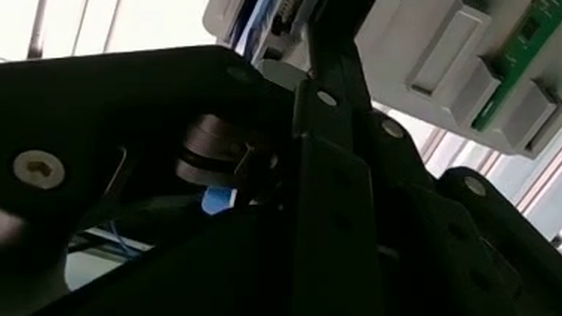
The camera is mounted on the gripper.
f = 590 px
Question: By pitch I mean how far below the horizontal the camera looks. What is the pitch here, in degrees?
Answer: Around 54 deg

